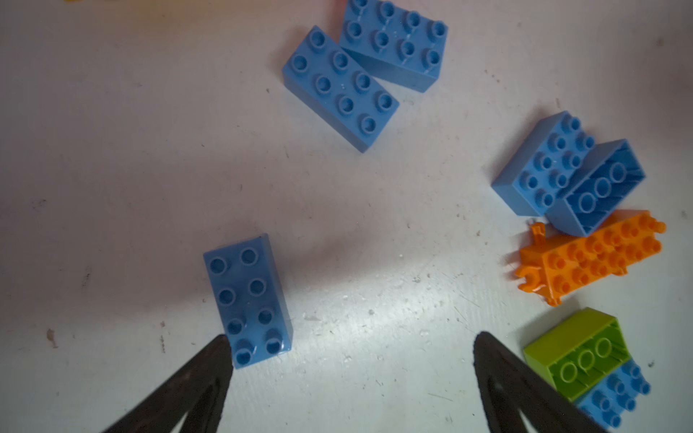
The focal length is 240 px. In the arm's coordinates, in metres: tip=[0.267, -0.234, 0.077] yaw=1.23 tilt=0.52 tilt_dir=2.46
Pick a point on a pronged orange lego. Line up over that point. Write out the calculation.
Pronged orange lego: pixel (566, 262)
Spot straight below the gripper: (329, 296)
Error right in the picture: about 0.159 m
Error up in the picture: about 0.019 m
Picture right, in the arm's axes = (cos(yaw), sin(yaw)) = (cos(1.23), sin(1.23)) = (0.334, 0.942)
Picture up, in the arm's axes = (-sin(yaw), cos(yaw)) = (-0.942, 0.334)
Move = error right * picture right + error up * picture up = 0.159 * (0.334, 0.942) + 0.019 * (-0.942, 0.334) = (0.035, 0.156) m
New position = tip + move = (0.267, -0.234) + (0.035, 0.156) = (0.302, -0.078) m
Length of the move = sqrt(0.035^2 + 0.156^2) = 0.160 m
Lined up already (within 0.02 m)? 0.160 >= 0.02, so no
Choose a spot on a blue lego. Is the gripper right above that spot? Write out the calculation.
Blue lego: pixel (326, 78)
Spot straight below the gripper: (329, 296)
Error right in the picture: about -0.005 m
Error up in the picture: about 0.120 m
Picture right, in the arm's axes = (cos(yaw), sin(yaw)) = (cos(1.23), sin(1.23)) = (0.334, 0.942)
Picture up, in the arm's axes = (-sin(yaw), cos(yaw)) = (-0.942, 0.334)
Move = error right * picture right + error up * picture up = -0.005 * (0.334, 0.942) + 0.120 * (-0.942, 0.334) = (-0.115, 0.035) m
New position = tip + move = (0.267, -0.234) + (-0.115, 0.035) = (0.152, -0.199) m
Length of the move = sqrt((-0.115)^2 + 0.035^2) = 0.120 m
Lined up (within 0.02 m)? 0.120 >= 0.02, so no
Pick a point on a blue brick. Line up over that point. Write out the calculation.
Blue brick: pixel (242, 271)
Spot straight below the gripper: (329, 296)
Error right in the picture: about -0.050 m
Error up in the picture: about 0.022 m
Picture right, in the arm's axes = (cos(yaw), sin(yaw)) = (cos(1.23), sin(1.23)) = (0.334, 0.942)
Picture up, in the arm's axes = (-sin(yaw), cos(yaw)) = (-0.942, 0.334)
Move = error right * picture right + error up * picture up = -0.050 * (0.334, 0.942) + 0.022 * (-0.942, 0.334) = (-0.037, -0.040) m
New position = tip + move = (0.267, -0.234) + (-0.037, -0.040) = (0.230, -0.274) m
Length of the move = sqrt((-0.037)^2 + (-0.040)^2) = 0.054 m
Lined up already (within 0.02 m)? 0.054 >= 0.02, so no
